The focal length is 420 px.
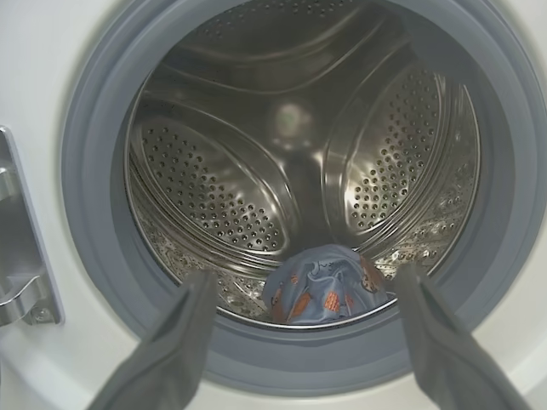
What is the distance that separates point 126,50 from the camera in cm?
23.4

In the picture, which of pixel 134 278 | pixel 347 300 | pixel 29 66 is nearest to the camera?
pixel 29 66

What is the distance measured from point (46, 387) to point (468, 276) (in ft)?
1.102

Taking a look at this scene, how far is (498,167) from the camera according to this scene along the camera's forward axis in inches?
11.34

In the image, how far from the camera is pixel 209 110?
574 mm

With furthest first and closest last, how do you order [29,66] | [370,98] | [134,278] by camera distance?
[370,98] > [134,278] > [29,66]

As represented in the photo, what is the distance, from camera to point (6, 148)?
0.256 meters

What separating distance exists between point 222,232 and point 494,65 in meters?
0.466

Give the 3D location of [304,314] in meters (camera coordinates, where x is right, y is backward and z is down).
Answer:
(0.031, -0.428, 0.112)

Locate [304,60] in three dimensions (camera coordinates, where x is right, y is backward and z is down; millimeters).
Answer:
(38, -533, -185)

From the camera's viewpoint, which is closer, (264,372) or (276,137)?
(264,372)

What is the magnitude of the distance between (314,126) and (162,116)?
206 millimetres

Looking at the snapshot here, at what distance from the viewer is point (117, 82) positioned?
0.241 meters

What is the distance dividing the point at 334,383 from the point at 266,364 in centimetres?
6.1

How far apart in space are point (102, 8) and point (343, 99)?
0.388 metres

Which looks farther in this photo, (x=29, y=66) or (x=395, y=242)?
(x=395, y=242)

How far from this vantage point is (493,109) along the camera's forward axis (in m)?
0.261

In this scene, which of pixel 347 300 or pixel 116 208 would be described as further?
pixel 347 300

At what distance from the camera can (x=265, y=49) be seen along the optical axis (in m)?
0.525

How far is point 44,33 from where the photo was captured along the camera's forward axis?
231 millimetres

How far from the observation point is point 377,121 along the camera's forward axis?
58.5 cm

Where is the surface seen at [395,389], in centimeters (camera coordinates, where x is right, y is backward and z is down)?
(10.6, -36.1, 16.3)

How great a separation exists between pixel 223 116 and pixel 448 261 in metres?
0.358
